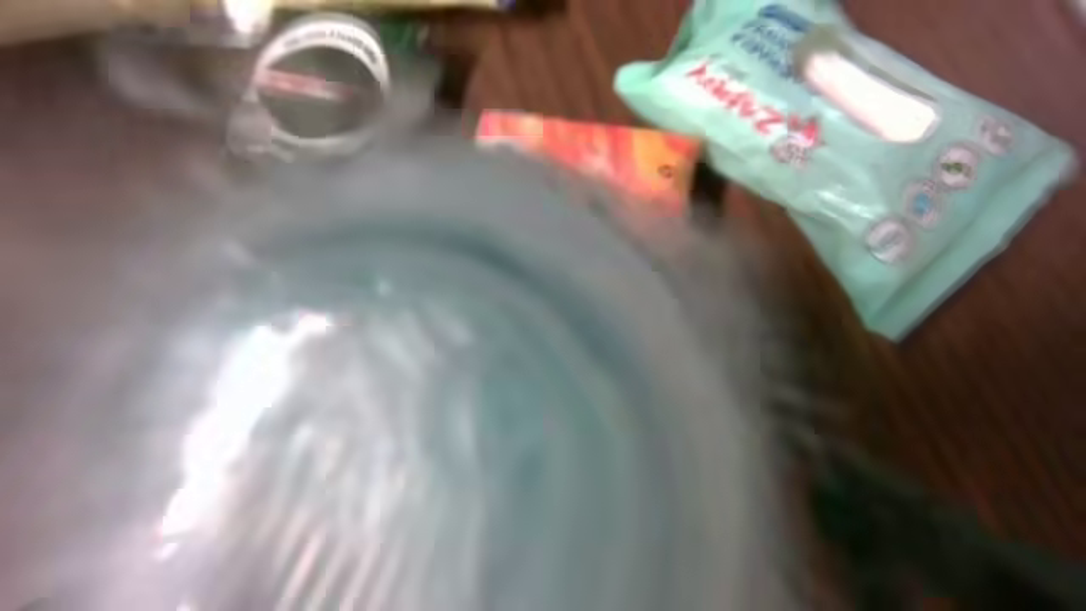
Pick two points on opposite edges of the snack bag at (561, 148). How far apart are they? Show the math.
Physical size ~ 7.3 cm
Opposite edges: (478, 129), (691, 178)
Size in the image = sqrt((691 - 478)**2 + (178 - 129)**2) = 219 px
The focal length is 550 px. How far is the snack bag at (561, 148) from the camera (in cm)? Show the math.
Distance from the camera = focal length * physical size / size in the image = 550 * 7.3 / 219 = 18.3 cm
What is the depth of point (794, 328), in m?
0.185
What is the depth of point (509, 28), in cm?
21.6
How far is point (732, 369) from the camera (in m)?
0.183
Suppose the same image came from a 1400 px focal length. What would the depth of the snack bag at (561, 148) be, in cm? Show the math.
Distance from the camera = focal length * physical size / size in the image = 1400 * 7.3 / 219 = 46.7 cm
